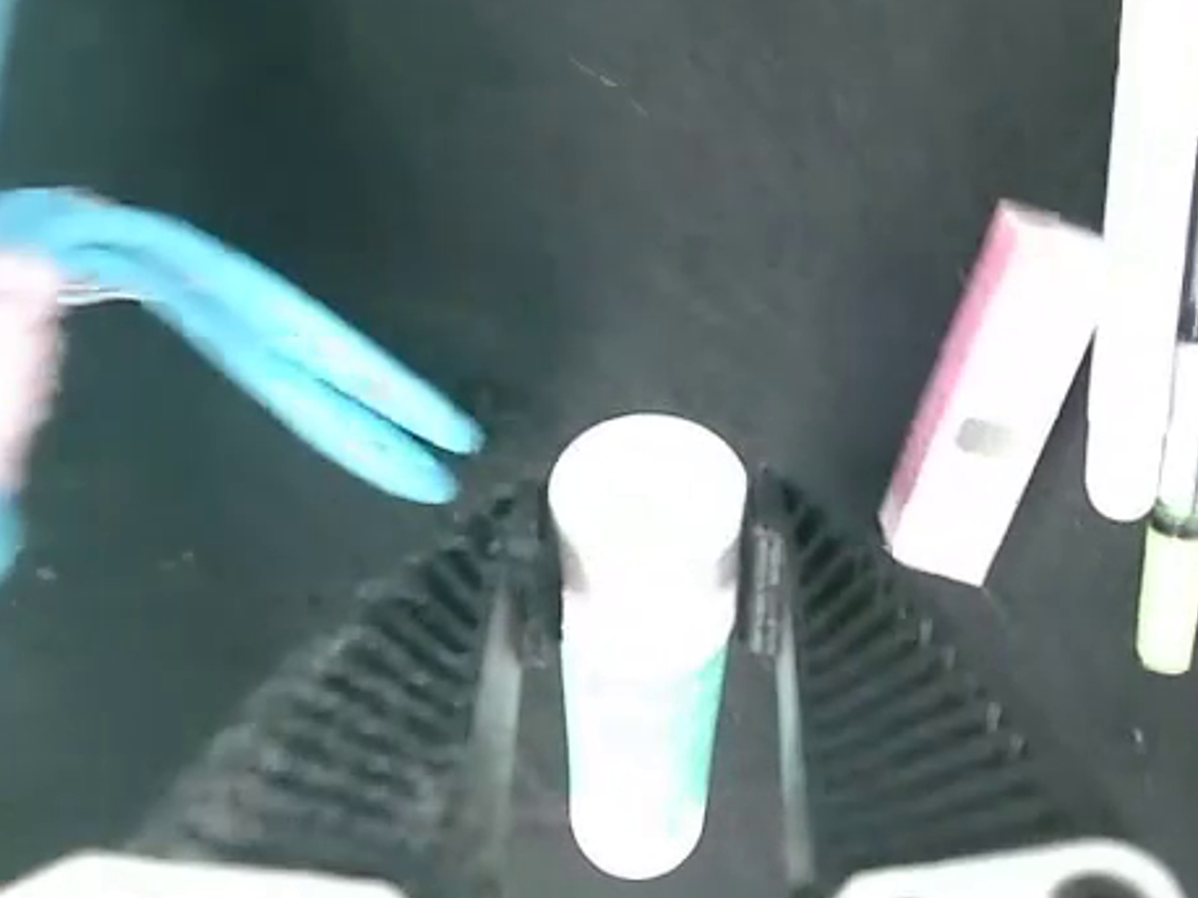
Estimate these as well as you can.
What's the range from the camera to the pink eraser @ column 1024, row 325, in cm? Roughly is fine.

About 18 cm from the camera.

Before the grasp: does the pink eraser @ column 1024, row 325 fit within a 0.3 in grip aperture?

No

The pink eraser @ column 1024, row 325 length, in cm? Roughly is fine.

Probably 6 cm.

